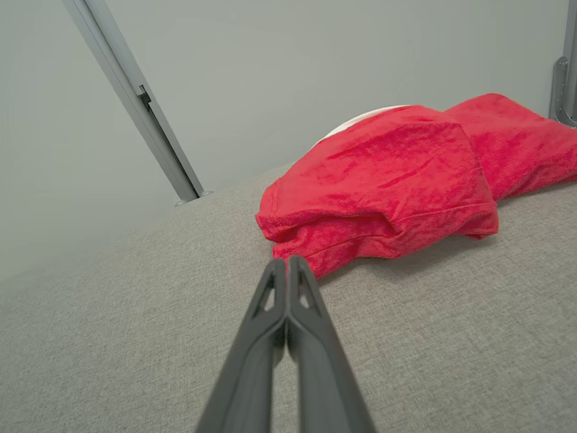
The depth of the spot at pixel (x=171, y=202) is 81.6 centimetres.
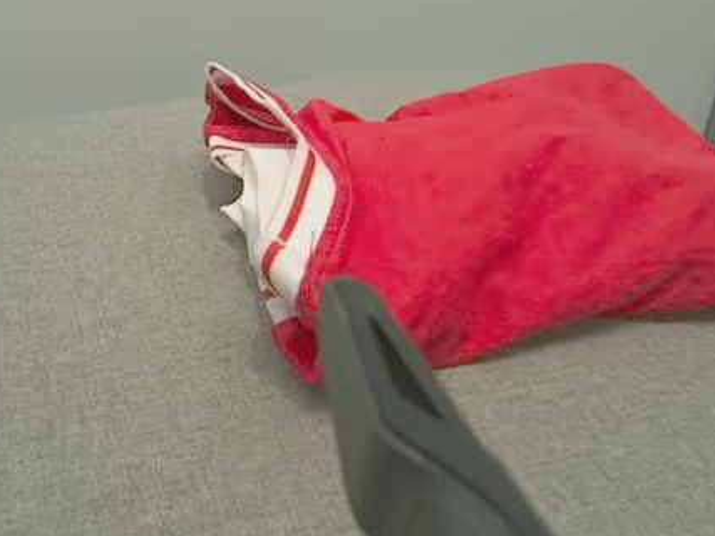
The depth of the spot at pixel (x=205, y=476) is 22.6 centimetres.
